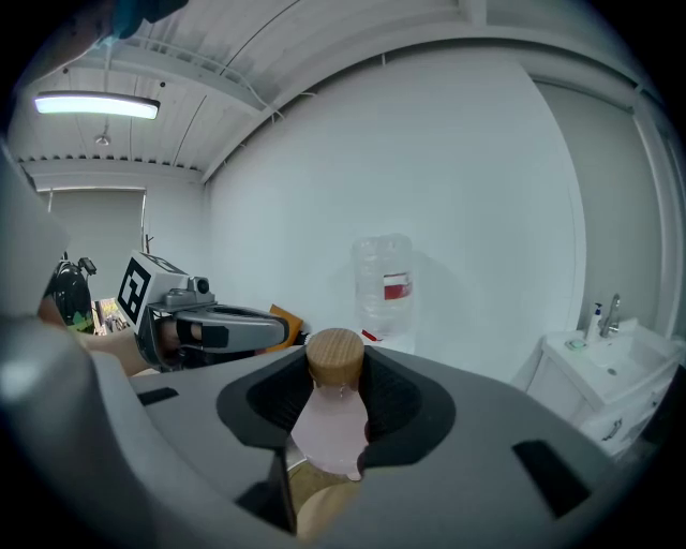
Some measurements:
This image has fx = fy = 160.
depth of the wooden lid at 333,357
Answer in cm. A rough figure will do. about 9 cm
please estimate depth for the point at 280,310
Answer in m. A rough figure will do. about 1.34 m
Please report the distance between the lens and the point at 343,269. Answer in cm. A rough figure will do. about 104 cm
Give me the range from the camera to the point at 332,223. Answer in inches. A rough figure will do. about 41 in
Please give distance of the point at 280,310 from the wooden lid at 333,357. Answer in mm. about 1399 mm
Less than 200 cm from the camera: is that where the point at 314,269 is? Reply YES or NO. YES
